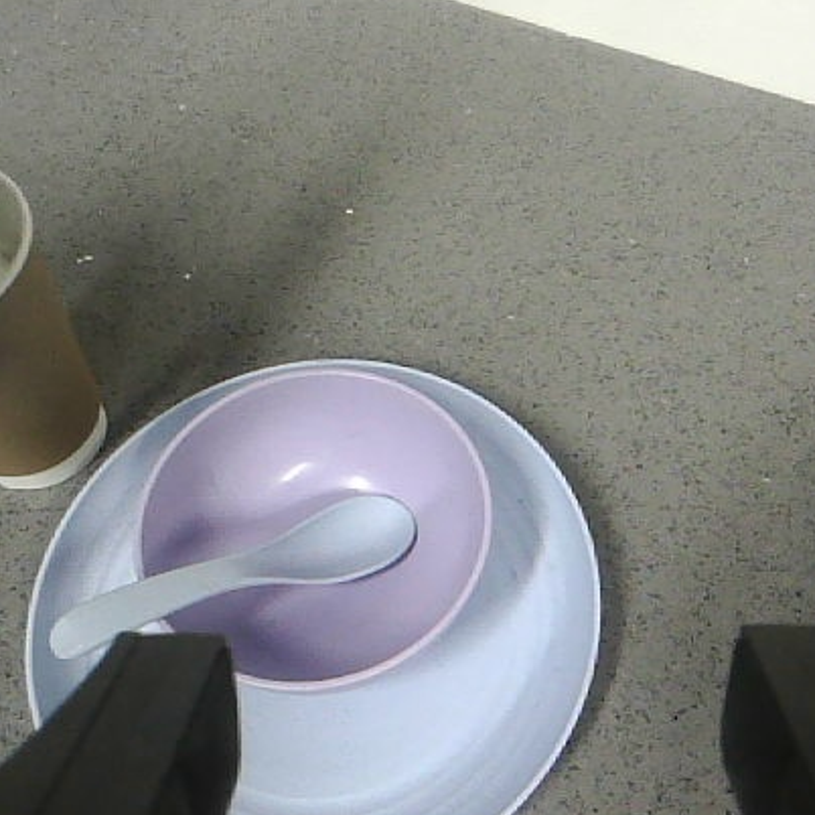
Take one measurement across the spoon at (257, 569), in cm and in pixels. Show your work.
True size ≈ 14.8 cm
Edge pixels: (50, 638), (412, 518)
Size in pixels = √((412 - 50)² + (638 - 518)²) = 381 px
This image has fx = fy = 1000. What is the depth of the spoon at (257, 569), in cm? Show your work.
Depth = focal length · true size / size in pixels = 1000 · 14.8 / 381 = 38.8 cm
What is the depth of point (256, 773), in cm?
37.6
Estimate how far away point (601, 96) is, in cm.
59.2
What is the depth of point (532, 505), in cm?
42.1
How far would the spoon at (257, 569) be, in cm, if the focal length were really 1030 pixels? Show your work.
Depth = focal length · true size / size in pixels = 1030 · 14.8 / 381 = 40.0 cm
